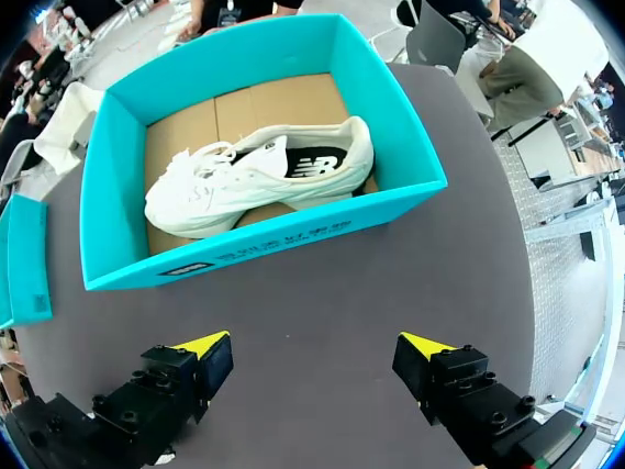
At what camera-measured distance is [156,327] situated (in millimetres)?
274

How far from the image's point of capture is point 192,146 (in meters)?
0.32

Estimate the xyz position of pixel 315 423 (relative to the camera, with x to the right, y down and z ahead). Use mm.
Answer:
(4, 281, 261)

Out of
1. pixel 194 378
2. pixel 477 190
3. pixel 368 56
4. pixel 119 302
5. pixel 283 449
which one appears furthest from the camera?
pixel 477 190

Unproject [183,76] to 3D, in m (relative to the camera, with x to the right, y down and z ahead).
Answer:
(-0.198, -0.251, 0.256)

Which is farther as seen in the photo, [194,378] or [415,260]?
[415,260]

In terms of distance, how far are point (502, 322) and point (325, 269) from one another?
13.91 inches

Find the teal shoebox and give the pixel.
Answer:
(311, 224)

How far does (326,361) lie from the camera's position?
280 mm

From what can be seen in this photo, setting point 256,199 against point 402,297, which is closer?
point 256,199

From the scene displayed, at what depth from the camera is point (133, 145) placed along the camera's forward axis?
27.5cm

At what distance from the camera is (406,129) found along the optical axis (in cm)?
20.5

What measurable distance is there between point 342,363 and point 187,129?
43.7cm

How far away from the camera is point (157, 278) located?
22.1cm

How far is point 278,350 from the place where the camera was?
0.919 ft

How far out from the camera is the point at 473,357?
59mm

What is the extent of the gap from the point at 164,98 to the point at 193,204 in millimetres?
237

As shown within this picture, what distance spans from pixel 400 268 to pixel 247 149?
247 mm
